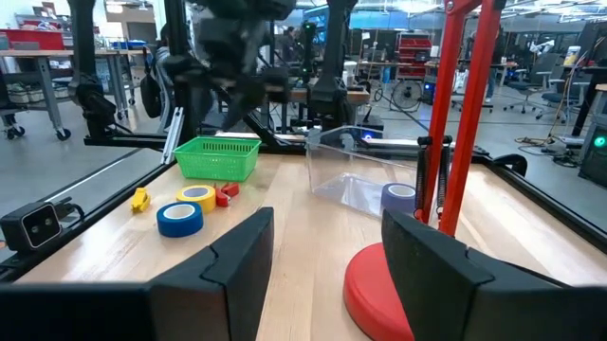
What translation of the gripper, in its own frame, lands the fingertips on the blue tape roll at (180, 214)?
18.4 cm left, then 15.8 cm down, then 29.0 cm forward
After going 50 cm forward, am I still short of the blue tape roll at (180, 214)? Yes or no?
No
